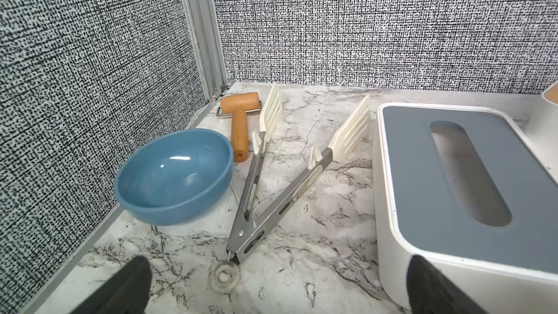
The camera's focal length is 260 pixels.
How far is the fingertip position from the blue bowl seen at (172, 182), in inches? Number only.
9.0
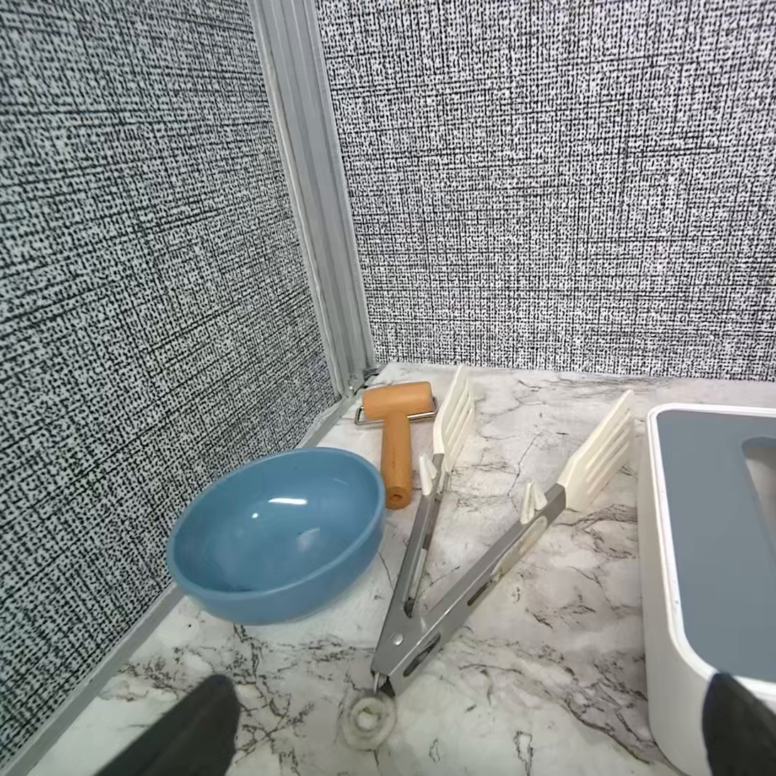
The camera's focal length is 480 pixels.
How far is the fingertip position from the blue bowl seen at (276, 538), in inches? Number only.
9.0
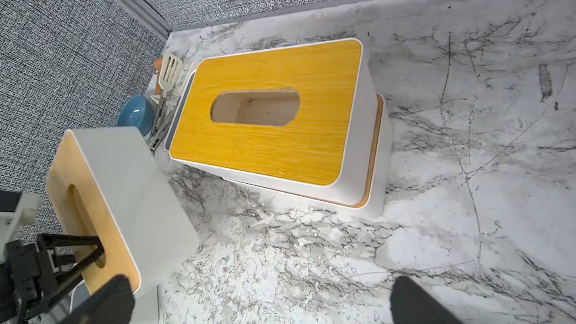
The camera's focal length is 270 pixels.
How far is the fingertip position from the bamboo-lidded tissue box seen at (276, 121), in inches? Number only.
7.4
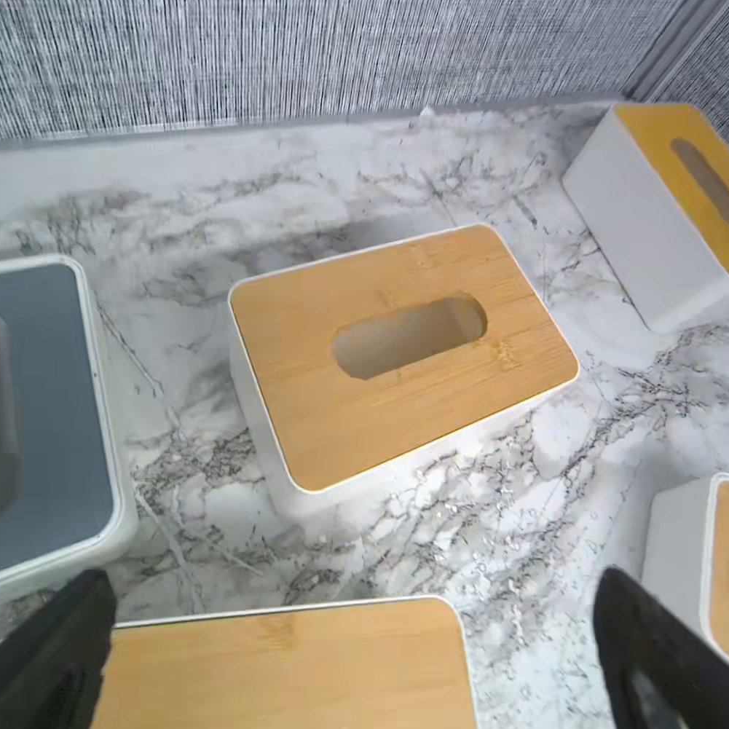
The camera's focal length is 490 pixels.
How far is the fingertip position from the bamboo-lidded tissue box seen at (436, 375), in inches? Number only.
8.2
